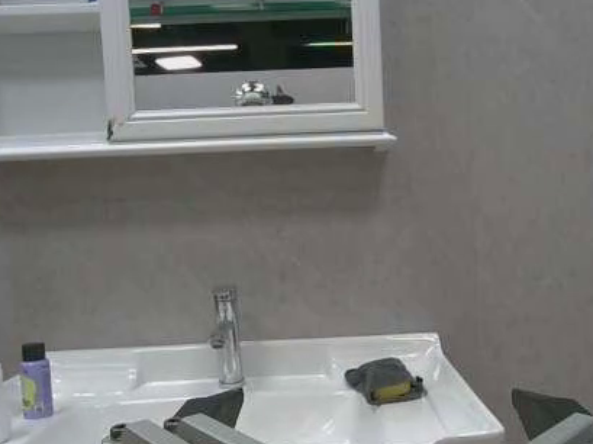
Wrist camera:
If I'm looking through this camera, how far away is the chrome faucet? About 96.6 cm
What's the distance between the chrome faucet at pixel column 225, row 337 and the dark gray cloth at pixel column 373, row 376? About 26.4 cm
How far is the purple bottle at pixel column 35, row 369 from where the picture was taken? About 85.9 cm
